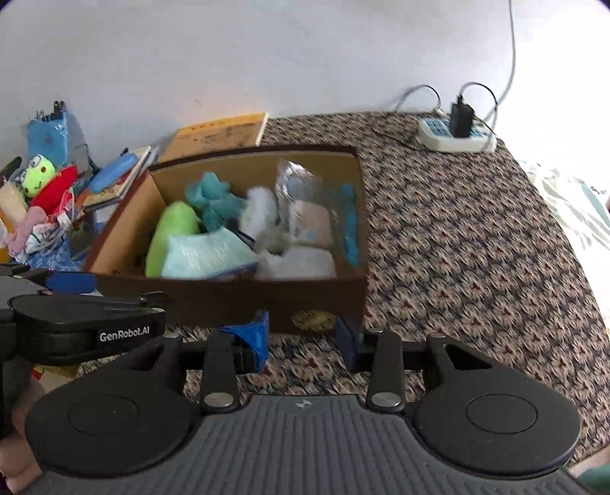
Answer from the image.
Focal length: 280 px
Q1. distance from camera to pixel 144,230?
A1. About 378 millimeters

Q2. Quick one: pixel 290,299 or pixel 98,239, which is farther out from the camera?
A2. Pixel 98,239

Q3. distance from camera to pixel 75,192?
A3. About 633 millimeters

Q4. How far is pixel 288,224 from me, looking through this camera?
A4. About 313 millimeters

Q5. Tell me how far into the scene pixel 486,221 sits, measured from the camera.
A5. About 375 millimeters

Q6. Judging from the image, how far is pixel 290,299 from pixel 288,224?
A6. About 102 millimeters

